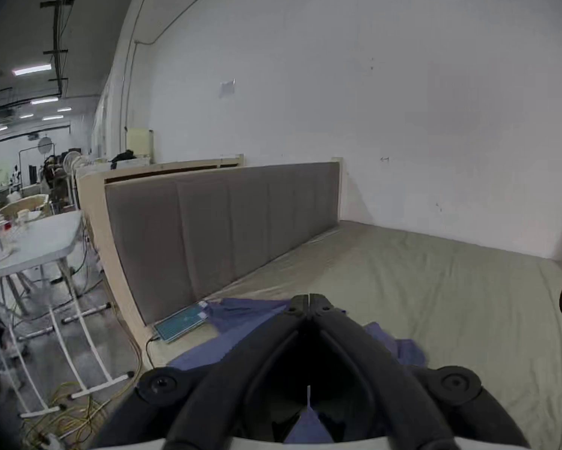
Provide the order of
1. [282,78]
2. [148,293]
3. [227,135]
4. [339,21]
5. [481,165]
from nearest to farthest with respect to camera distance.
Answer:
[148,293] < [481,165] < [339,21] < [282,78] < [227,135]

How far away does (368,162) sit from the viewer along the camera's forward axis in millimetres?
1104

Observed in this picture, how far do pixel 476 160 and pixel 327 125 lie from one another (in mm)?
890

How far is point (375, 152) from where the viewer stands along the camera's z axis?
1.06m

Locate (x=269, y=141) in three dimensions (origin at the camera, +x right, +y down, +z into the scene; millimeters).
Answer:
(-97, -616, 1500)

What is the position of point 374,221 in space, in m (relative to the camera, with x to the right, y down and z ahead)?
(0.550, -0.013, 1.177)

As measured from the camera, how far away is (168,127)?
2447 millimetres

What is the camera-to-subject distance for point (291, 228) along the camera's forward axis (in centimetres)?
87.1

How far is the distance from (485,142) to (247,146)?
5.349ft

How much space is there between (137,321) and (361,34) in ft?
5.44

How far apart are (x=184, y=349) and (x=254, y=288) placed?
0.28 meters

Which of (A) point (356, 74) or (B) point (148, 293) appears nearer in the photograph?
(B) point (148, 293)

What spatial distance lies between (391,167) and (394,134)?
181mm

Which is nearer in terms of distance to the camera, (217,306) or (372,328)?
(372,328)

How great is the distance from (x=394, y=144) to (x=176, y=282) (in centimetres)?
115.5

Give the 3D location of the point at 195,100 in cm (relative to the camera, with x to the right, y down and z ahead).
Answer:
(-96.2, -131.6, 195.2)

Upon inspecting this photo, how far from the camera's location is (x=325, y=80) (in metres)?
1.10

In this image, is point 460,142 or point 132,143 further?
point 132,143

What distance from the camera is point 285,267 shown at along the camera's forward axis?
2.472ft

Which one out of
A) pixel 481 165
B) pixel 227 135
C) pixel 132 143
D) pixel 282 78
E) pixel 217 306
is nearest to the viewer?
pixel 217 306

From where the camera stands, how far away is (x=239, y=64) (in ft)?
4.84

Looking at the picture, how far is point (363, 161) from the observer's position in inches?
44.18

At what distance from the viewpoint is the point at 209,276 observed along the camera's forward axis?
0.59 meters
